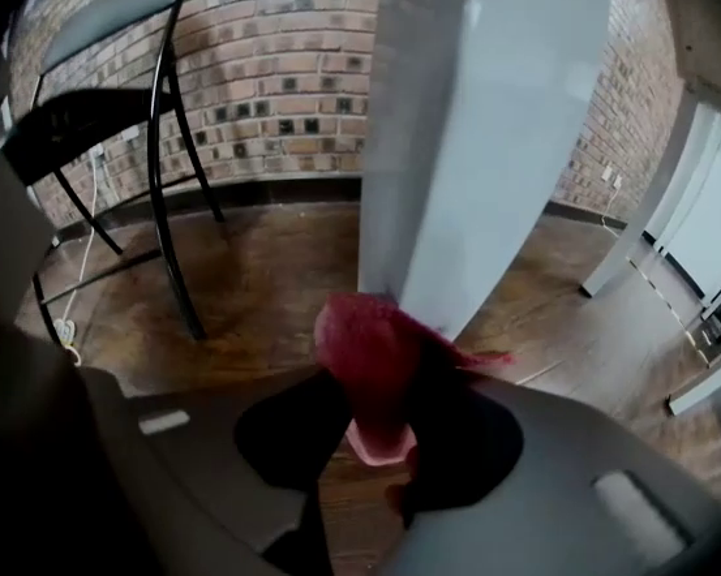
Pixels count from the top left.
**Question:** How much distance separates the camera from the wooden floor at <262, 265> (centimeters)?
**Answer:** The depth is 45.8 cm.

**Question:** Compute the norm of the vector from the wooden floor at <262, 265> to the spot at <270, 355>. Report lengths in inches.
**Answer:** Approximately 9.1 in.

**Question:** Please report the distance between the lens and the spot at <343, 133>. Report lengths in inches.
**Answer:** 20.1 in, roughly.

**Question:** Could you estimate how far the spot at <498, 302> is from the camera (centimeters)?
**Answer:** Looks like 40.1 cm.

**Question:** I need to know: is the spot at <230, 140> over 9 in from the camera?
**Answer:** yes

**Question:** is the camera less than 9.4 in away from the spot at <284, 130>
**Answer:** no

